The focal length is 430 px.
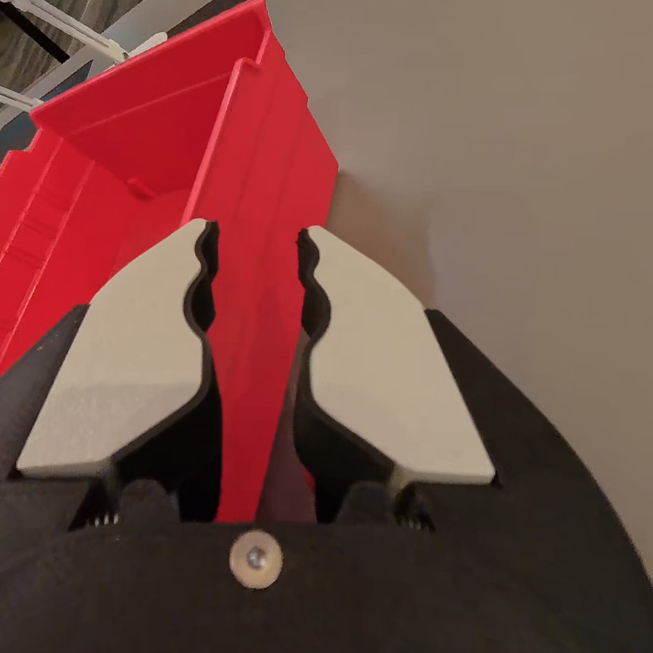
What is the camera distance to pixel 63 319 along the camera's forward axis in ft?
0.265

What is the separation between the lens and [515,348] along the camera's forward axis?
7.11 inches

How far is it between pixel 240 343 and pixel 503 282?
110 millimetres

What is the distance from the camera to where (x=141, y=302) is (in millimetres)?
88

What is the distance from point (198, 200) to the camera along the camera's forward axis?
0.141 meters

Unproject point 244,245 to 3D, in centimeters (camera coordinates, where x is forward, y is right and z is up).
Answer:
(16.6, -3.3, 3.3)

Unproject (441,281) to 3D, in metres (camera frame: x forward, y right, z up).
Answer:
(0.201, 0.049, 0.022)

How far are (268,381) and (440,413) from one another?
0.120 meters

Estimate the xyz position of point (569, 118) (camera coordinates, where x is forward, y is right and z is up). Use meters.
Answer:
(0.198, 0.105, 0.094)

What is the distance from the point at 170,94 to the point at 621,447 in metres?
0.249

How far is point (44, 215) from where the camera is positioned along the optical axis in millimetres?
258

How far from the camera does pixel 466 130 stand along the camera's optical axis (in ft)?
0.720

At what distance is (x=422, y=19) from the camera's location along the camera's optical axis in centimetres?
25.7

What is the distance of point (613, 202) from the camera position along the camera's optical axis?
181 millimetres

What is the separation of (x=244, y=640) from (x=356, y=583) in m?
0.013

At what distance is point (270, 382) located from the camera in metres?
0.191
